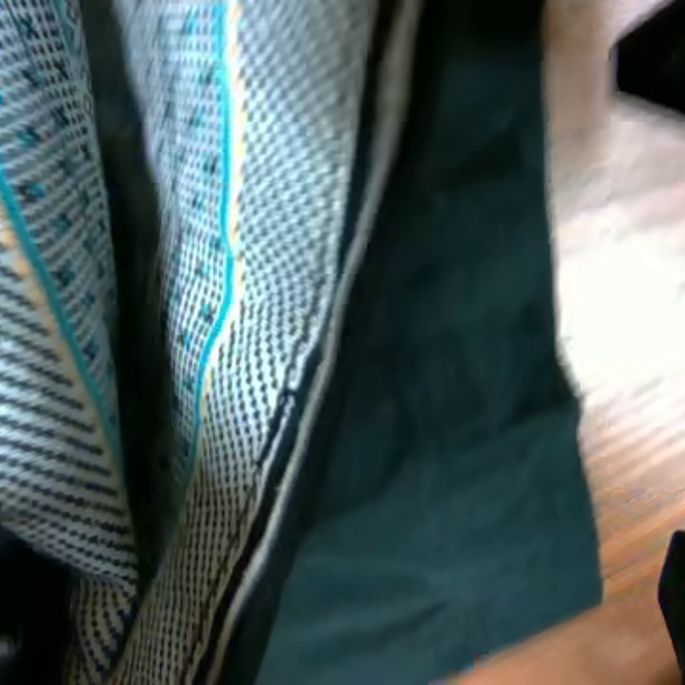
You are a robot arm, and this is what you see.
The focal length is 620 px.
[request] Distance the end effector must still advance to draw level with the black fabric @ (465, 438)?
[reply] 10.1 cm
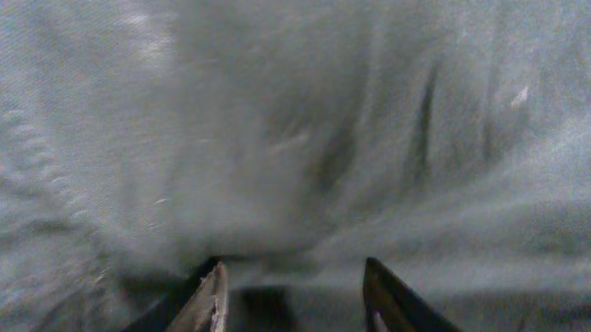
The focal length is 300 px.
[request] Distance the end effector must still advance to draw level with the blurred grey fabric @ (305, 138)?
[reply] 1.9 cm
